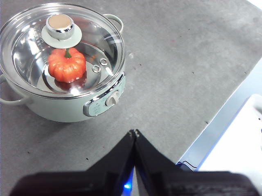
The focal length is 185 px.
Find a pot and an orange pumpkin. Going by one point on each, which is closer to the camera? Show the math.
Pot: pixel (73, 100), depth ≈ 33.8 cm
Orange pumpkin: pixel (66, 65), depth ≈ 39.3 cm
Compare the depths: 33.8 < 39.3
Closer to the camera: pot
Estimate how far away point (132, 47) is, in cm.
58.3
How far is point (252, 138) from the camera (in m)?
0.496
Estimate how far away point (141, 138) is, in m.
0.114
